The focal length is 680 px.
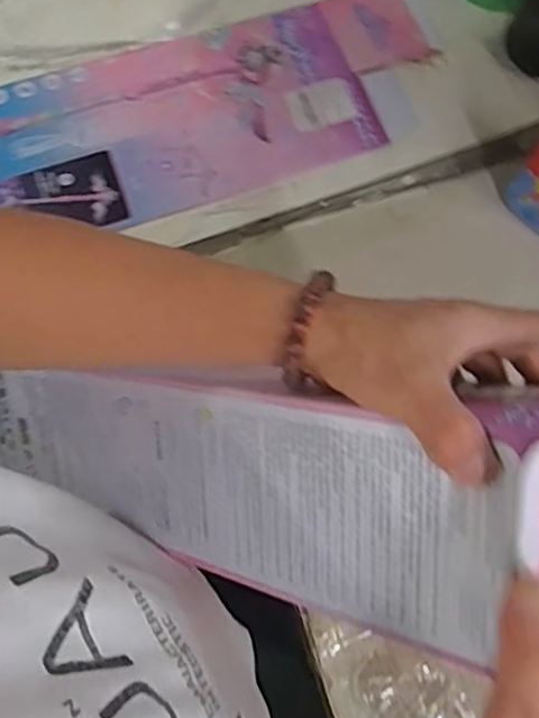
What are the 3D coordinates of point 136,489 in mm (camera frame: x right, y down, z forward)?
(-79, 77, 418)

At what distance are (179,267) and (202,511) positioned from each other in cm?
14.3

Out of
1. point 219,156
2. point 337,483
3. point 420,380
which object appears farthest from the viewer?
point 219,156

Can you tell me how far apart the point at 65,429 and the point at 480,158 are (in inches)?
20.36

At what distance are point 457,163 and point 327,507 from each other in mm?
501

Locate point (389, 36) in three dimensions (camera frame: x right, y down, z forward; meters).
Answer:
(0.136, -0.367, 0.749)

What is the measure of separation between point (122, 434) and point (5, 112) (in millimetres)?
464

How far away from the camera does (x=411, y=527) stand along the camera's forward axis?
31.3cm

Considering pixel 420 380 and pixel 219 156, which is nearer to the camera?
pixel 420 380

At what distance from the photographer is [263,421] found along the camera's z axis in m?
0.348

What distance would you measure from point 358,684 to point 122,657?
1.083 ft

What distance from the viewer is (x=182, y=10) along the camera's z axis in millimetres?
742

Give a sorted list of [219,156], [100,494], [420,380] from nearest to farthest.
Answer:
[420,380] < [100,494] < [219,156]

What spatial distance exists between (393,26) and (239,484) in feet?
2.006

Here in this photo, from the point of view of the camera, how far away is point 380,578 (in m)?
0.328

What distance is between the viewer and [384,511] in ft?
1.049

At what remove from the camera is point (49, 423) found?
46.0cm

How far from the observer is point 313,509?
1.124ft

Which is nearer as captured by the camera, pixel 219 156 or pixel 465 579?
pixel 465 579

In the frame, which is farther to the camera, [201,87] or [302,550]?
[201,87]

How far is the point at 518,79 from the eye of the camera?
0.747 metres

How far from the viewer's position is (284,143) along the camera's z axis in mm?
706

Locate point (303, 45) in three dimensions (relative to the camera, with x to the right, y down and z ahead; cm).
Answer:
(3.9, -35.2, 74.3)
